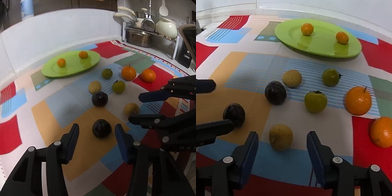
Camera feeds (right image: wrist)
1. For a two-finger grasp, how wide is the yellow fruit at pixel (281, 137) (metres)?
0.024
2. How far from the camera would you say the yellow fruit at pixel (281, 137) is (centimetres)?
12.5
